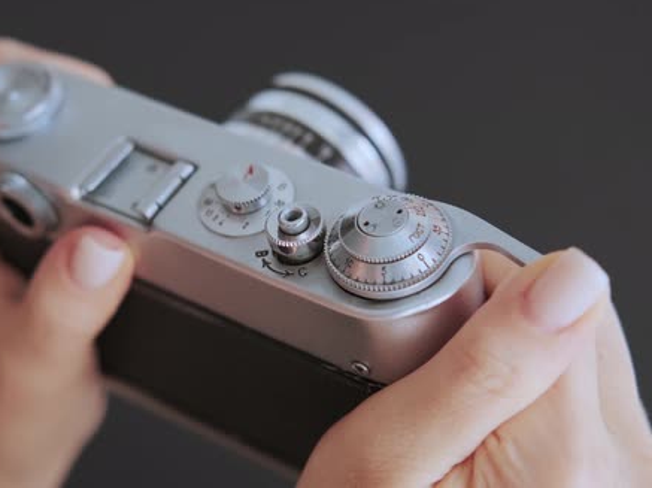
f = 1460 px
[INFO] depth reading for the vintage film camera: 314 mm.
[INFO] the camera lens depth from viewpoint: 344 mm.
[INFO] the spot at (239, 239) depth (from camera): 314 mm.
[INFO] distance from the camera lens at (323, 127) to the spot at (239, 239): 44 mm.
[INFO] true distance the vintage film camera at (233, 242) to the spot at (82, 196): 41 mm.
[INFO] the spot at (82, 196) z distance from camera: 334 mm.
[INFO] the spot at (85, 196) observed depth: 334 mm.
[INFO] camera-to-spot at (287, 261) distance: 308 mm.
